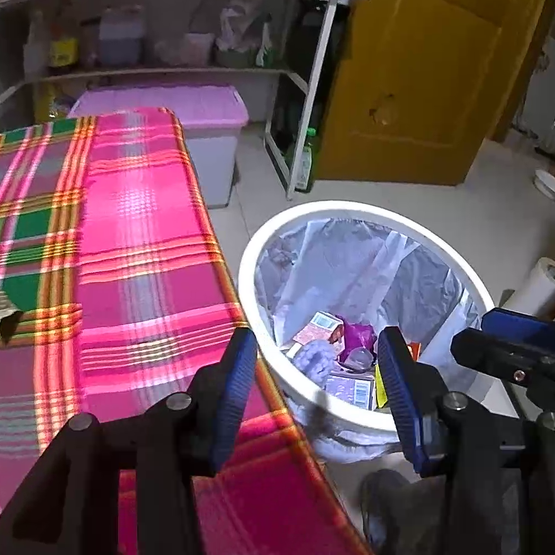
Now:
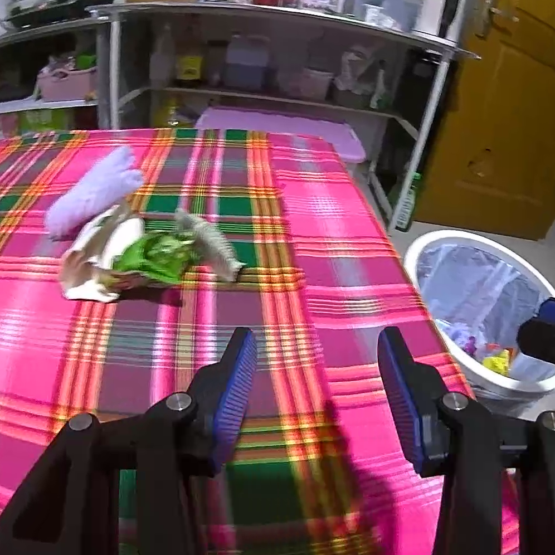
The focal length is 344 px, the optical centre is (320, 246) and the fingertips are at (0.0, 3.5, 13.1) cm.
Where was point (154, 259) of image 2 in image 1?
out of view
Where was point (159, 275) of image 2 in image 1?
out of view
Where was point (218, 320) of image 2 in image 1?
out of view
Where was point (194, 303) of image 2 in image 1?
out of view
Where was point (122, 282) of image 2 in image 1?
out of view
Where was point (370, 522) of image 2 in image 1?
out of view
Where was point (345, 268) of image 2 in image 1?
[141, 293]
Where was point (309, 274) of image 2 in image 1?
[89, 311]
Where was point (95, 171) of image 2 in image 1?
out of view
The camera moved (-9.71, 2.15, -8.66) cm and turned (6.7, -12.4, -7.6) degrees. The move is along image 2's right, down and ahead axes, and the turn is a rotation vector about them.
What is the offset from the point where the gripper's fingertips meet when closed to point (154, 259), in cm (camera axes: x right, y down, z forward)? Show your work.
Same point in image 1: out of view, so can't triangulate
Depth by eye ≈ 22.9 cm
Right of the camera ≈ -12.0 cm
Down from the camera ≈ 1.0 cm
Offset = (right, down, depth) - fingertips = (-12.0, 1.0, 22.9) - (0.0, 3.5, 13.1) = (-12.0, -2.5, 9.8) cm
Between the fingers? no
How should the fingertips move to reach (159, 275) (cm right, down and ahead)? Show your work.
Same point in image 1: out of view, so can't triangulate
Depth by eye ≈ 20.9 cm
Right of the camera ≈ -10.6 cm
Down from the camera ≈ 1.9 cm
Offset = (right, down, depth) - fingertips = (-10.6, 1.9, 20.9) - (0.0, 3.5, 13.1) = (-10.6, -1.6, 7.8) cm
Between the fingers? no
